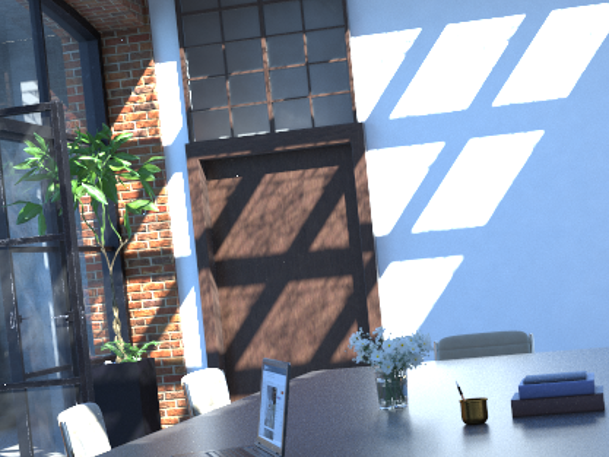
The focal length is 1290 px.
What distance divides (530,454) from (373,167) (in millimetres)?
6580

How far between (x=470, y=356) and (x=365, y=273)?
2659mm

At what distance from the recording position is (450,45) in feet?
31.6

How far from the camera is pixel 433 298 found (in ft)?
31.7

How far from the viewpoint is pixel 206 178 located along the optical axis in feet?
33.3

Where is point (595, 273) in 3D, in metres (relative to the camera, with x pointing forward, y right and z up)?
(9.35, 2.12, -0.33)

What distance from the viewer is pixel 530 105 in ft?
31.1

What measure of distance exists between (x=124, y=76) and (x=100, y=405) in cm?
284

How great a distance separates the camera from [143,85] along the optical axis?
1017 centimetres

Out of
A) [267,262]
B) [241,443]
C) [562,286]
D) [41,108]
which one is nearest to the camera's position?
[241,443]

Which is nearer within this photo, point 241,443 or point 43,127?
point 241,443

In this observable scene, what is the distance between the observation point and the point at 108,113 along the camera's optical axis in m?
10.2

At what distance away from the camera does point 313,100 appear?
984 centimetres

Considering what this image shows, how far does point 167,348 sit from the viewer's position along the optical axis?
1010cm

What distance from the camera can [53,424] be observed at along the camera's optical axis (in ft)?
24.8

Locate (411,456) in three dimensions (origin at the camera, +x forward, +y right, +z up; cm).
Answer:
(347, 29, -62)

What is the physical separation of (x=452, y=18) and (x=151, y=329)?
3.30 metres

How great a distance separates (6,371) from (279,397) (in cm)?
435

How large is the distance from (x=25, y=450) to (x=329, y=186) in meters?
3.36

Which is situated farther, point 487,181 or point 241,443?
point 487,181

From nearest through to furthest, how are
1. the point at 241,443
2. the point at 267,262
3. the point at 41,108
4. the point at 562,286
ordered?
the point at 241,443 < the point at 41,108 < the point at 562,286 < the point at 267,262

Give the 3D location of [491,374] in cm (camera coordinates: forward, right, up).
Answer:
(573, 84, -65)

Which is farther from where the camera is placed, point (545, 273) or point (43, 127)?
point (545, 273)
